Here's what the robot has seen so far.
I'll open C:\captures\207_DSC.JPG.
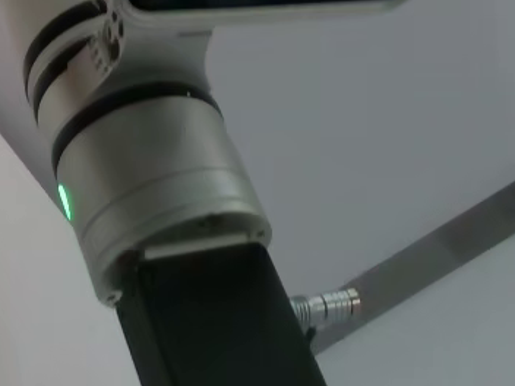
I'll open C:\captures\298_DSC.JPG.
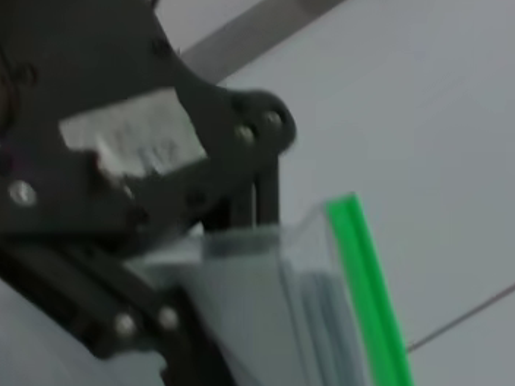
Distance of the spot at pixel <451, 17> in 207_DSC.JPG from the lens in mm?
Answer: approximately 713 millimeters
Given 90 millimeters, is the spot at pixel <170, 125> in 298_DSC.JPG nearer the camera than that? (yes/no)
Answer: no
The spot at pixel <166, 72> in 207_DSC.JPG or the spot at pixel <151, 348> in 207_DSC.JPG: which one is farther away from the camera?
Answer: the spot at pixel <166, 72> in 207_DSC.JPG
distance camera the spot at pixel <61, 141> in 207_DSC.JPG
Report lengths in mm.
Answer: approximately 207 millimeters
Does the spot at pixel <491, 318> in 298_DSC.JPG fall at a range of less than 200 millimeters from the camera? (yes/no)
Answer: no
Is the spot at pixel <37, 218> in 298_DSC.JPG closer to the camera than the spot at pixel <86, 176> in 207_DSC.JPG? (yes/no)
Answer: yes
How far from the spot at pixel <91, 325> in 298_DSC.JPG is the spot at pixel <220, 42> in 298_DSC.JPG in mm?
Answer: approximately 736 millimeters
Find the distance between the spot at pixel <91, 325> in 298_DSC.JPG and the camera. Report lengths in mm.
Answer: approximately 139 millimeters
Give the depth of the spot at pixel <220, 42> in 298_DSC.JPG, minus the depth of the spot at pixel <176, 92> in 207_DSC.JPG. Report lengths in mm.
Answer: 653 millimeters
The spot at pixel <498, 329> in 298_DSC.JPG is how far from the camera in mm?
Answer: approximately 567 millimeters
